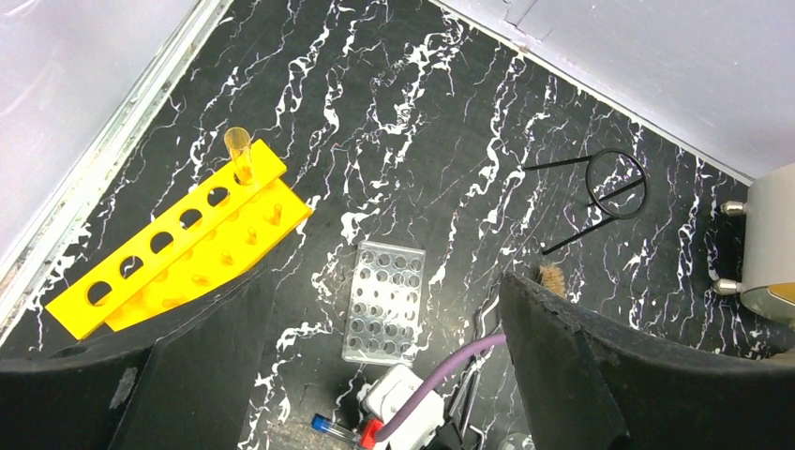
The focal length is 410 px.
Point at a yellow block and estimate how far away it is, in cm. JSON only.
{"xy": [244, 225], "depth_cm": 45.0}
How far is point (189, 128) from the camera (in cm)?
46.9
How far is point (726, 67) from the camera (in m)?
0.51
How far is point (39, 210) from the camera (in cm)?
45.0
